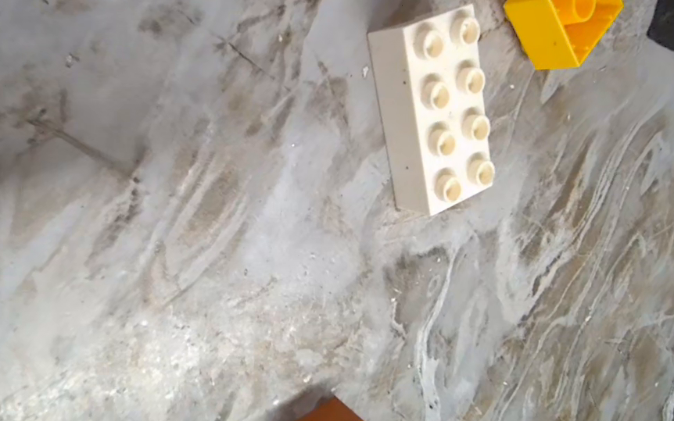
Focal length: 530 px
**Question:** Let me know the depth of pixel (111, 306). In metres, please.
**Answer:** The depth is 0.164 m.

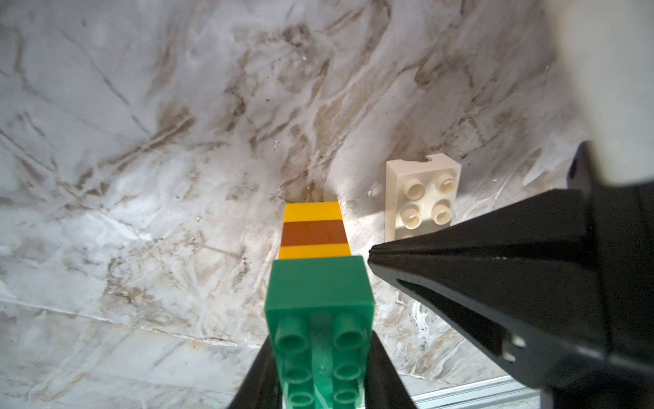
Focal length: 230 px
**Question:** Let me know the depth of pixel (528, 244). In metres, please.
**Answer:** The depth is 0.077 m.

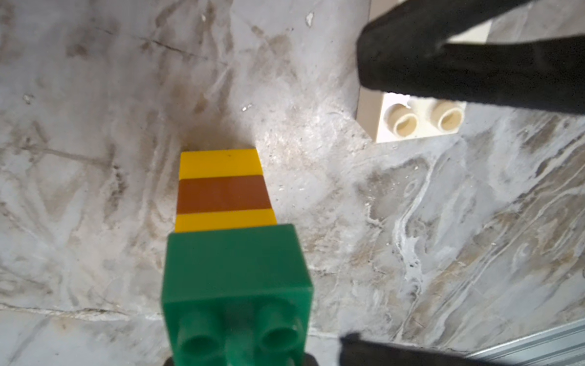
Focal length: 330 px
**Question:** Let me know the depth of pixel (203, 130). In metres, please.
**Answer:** The depth is 0.129 m.

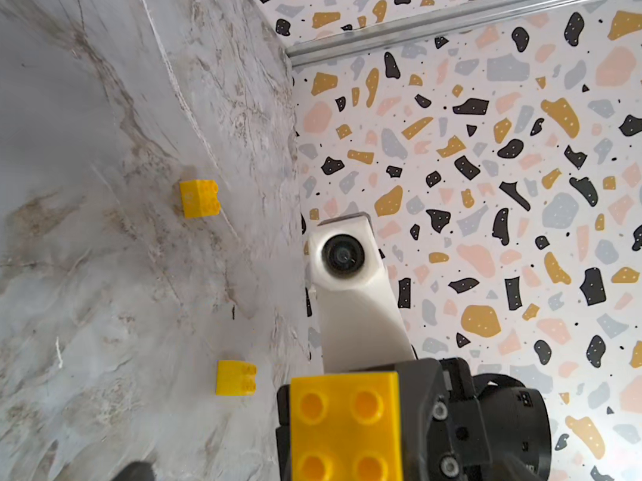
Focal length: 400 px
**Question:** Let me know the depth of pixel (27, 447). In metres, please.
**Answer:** The depth is 0.217 m.

